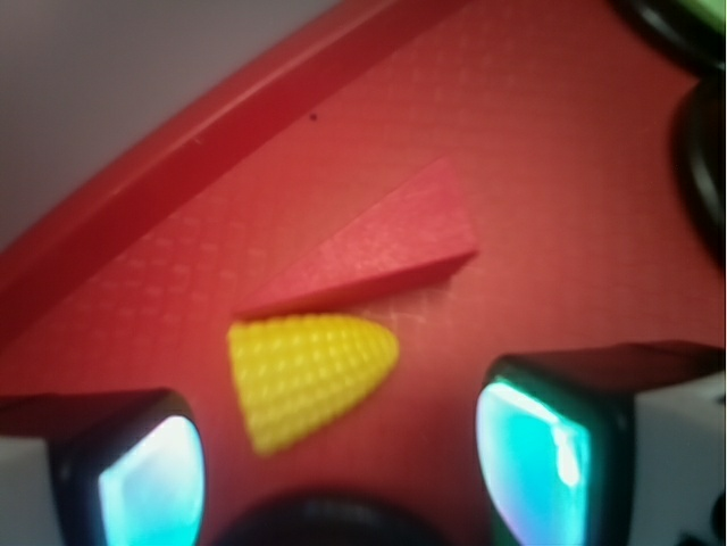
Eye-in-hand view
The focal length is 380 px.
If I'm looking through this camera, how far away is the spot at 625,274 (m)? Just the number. 0.114
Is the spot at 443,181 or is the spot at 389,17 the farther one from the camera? spot at 389,17
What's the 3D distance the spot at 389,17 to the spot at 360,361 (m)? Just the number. 0.117
